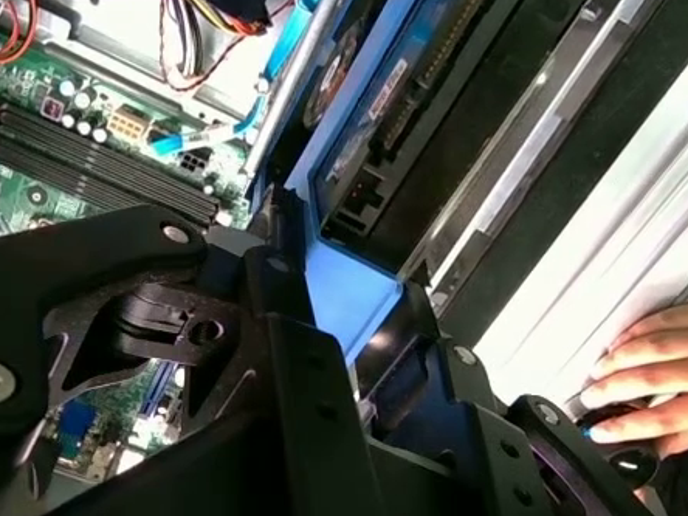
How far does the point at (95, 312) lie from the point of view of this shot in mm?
88 mm
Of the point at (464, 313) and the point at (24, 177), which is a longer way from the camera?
the point at (24, 177)
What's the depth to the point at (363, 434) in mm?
80 mm
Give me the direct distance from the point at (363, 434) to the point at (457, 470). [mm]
22 mm
